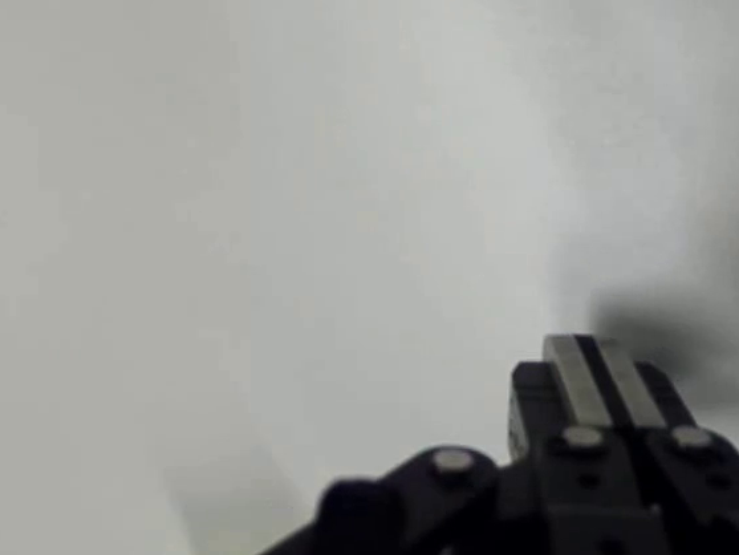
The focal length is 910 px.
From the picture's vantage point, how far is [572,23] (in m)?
0.16

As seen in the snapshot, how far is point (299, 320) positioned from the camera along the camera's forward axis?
0.22 meters

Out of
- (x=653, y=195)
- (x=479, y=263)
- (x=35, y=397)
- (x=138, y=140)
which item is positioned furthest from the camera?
(x=35, y=397)

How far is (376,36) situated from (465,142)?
2.9 centimetres

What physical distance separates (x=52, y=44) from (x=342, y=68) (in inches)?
3.89

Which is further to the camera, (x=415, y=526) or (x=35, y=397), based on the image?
(x=35, y=397)

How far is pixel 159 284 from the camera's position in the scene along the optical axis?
0.821 feet

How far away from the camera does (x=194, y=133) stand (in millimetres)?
226

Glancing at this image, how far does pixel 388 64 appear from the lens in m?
0.19

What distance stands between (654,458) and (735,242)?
0.05m

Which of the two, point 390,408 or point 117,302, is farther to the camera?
point 117,302

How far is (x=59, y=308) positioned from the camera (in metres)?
0.28

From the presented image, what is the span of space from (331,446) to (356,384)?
2.1cm

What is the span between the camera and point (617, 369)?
150 millimetres

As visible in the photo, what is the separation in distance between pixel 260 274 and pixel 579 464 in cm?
12.6

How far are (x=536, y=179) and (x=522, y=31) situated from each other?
0.091 feet

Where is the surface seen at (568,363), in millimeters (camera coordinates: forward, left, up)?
(151, -34, -14)

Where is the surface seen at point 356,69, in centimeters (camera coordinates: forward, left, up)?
(19.2, 0.3, 4.4)

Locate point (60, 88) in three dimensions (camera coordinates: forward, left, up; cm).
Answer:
(25.2, 8.4, 5.2)

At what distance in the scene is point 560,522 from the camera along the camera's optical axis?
0.323ft

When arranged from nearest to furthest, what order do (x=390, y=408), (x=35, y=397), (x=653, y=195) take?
(x=653, y=195)
(x=390, y=408)
(x=35, y=397)

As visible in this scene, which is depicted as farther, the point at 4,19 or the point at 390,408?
the point at 4,19

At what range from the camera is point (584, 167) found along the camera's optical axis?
6.59 inches
